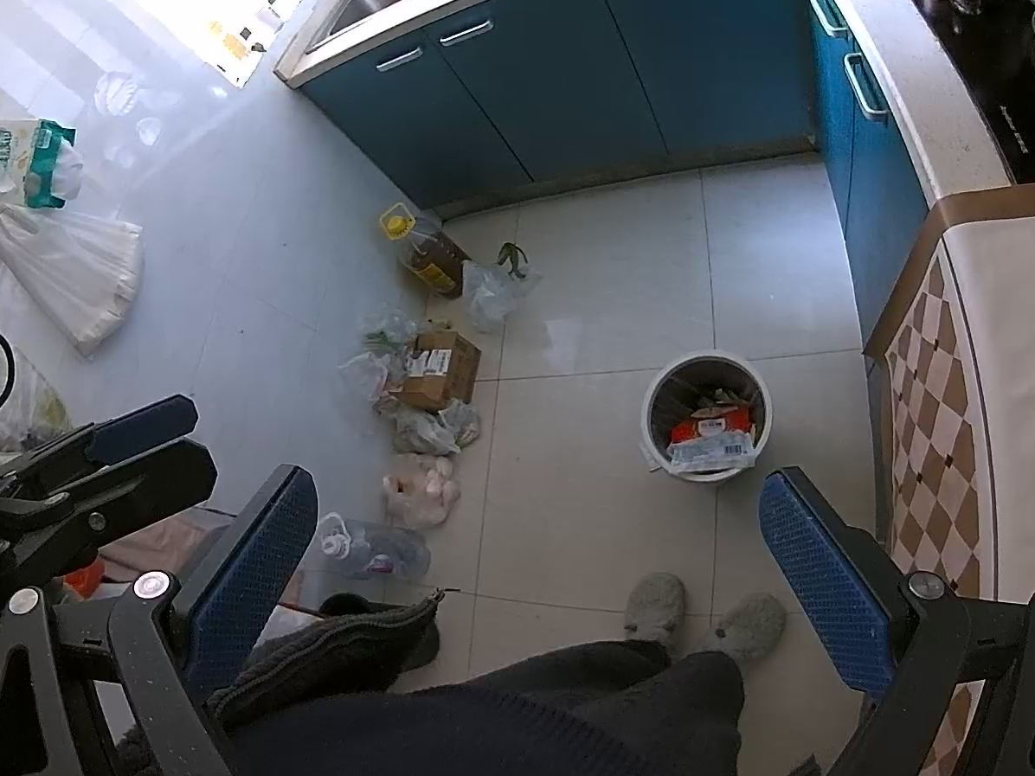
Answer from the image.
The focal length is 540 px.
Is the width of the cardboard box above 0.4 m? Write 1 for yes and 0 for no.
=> 0
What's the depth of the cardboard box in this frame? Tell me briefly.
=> The camera is 1.35 m from the cardboard box.
